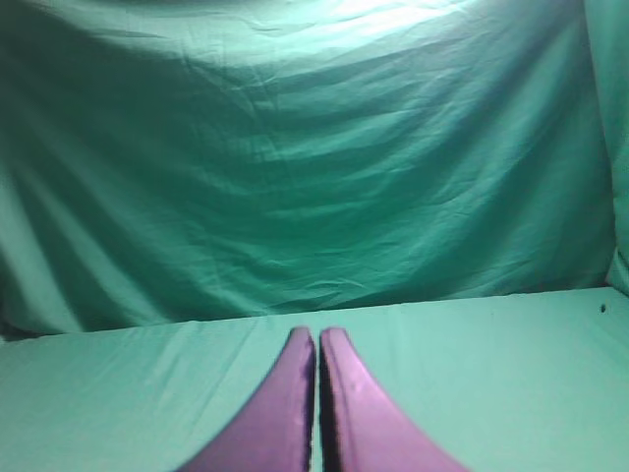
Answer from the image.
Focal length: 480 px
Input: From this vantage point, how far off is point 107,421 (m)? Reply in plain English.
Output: Point 107,421 has a depth from the camera of 0.610 m.
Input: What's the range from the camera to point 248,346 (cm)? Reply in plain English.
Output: Along the camera's viewing axis, point 248,346 is 71.7 cm out.
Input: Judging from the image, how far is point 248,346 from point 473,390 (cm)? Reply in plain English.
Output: The Euclidean distance from point 248,346 to point 473,390 measures 33.3 cm.
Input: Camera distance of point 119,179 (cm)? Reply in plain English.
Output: The distance between the lens and point 119,179 is 81.1 cm.
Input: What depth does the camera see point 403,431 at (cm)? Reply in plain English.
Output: Point 403,431 has a depth from the camera of 7.4 cm.
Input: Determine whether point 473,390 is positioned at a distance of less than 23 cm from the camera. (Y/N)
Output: N
